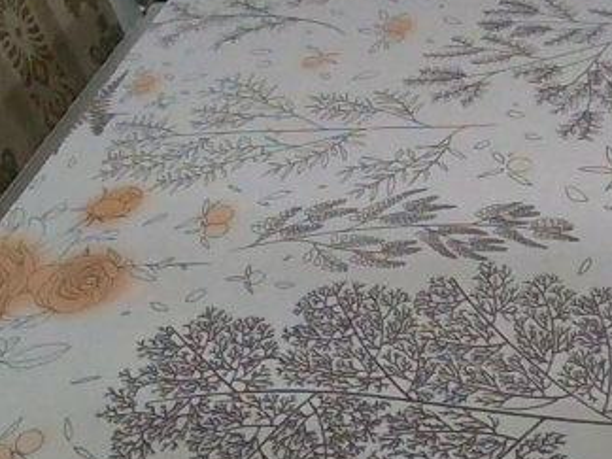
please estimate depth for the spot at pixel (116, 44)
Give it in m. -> 0.485 m
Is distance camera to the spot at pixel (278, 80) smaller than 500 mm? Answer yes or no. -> yes
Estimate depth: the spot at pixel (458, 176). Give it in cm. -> 25.6 cm
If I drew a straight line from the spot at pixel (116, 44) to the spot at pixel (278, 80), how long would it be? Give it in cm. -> 19.9 cm
